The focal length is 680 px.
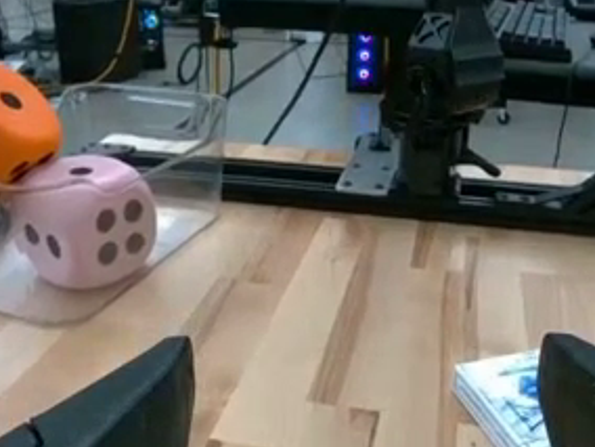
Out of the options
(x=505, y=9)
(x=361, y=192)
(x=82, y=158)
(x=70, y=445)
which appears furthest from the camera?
(x=505, y=9)

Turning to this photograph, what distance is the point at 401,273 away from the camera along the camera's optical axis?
539 millimetres

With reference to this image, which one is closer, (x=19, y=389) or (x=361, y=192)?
(x=19, y=389)

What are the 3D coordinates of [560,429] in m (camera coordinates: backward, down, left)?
(-0.097, 0.030, -0.038)

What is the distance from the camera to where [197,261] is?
557mm

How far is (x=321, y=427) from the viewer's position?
0.38 m

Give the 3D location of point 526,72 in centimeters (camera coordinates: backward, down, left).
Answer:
(-100.7, -22.4, -34.1)

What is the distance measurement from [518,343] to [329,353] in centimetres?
12.8

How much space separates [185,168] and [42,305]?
0.520 feet

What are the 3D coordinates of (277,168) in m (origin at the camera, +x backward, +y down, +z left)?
(-0.711, -0.056, 0.020)

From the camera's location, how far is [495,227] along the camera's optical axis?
61.9 cm

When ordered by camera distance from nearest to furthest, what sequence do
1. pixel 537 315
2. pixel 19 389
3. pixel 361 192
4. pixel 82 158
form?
pixel 19 389
pixel 537 315
pixel 82 158
pixel 361 192

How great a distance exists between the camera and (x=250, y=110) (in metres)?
3.62

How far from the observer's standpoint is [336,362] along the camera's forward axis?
0.43m

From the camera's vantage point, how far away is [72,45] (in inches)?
161.49

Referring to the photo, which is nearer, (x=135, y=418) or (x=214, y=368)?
(x=135, y=418)

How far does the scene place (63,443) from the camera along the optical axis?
7.0cm

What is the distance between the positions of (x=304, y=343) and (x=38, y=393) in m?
0.17

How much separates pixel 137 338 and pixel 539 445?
0.26 m

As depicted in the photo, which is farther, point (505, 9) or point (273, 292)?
point (505, 9)

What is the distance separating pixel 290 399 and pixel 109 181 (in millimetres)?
211

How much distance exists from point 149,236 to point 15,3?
15.002 feet

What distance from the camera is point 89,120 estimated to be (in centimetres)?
64.9
